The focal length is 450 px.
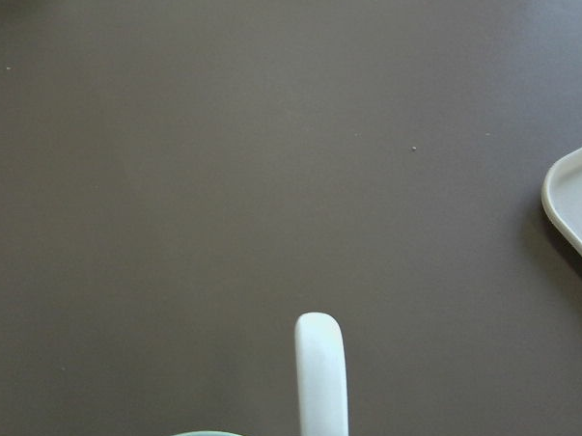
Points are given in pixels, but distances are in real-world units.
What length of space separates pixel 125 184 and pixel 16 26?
0.769 ft

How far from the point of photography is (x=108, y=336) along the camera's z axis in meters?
0.280

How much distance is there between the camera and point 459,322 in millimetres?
262

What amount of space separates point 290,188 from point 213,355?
12.3 cm

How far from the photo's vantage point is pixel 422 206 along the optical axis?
0.297 metres

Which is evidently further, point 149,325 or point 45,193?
point 45,193

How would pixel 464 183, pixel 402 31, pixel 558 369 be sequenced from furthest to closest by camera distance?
1. pixel 402 31
2. pixel 464 183
3. pixel 558 369

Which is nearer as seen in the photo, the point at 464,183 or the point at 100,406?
the point at 100,406

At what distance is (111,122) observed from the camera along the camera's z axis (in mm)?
360

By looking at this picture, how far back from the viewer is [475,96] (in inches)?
13.12

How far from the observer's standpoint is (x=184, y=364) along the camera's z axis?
26.8 cm

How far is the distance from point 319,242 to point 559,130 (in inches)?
7.30

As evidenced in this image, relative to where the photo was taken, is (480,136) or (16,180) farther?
(16,180)

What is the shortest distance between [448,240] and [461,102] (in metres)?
0.113

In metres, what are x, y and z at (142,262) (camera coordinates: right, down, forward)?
(-0.101, 0.030, 0.301)

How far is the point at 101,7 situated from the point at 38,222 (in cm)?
22.9

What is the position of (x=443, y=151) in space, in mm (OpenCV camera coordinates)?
(107, -46, 315)

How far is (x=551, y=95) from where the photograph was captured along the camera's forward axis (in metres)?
0.326

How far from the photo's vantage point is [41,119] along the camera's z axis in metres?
0.370

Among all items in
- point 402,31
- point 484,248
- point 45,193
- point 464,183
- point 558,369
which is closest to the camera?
point 558,369

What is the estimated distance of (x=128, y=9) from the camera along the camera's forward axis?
16.55 inches

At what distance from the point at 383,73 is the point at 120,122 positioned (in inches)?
8.41

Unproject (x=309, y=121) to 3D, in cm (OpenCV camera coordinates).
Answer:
(1.4, -7.4, 33.9)
